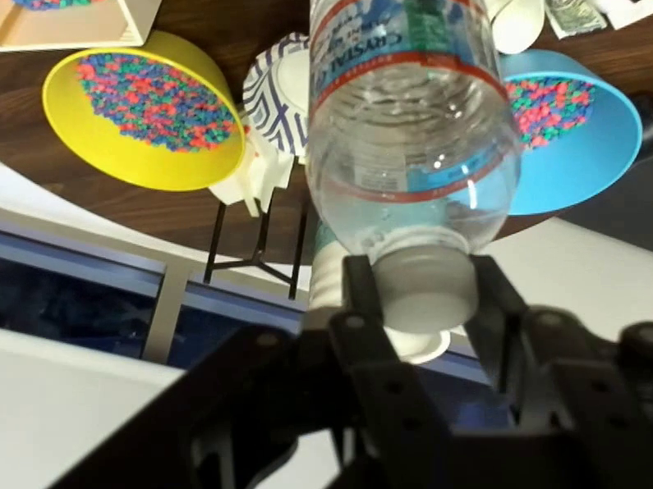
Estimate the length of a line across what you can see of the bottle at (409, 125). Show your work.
Physical span ≈ 5.7 cm
Endpoints: (310, 125), (512, 125)
Span in the image = 512 - 310 = 202 px
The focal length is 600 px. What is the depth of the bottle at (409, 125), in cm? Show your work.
Distance from the camera = focal length × physical span / span in the image = 600 × 5.7 / 202 = 16.9 cm
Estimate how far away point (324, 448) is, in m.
1.101
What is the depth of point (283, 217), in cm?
75.3
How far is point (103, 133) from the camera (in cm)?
58.6
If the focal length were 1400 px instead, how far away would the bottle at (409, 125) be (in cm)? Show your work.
Distance from the camera = focal length × physical span / span in the image = 1400 × 5.7 / 202 = 39.5 cm
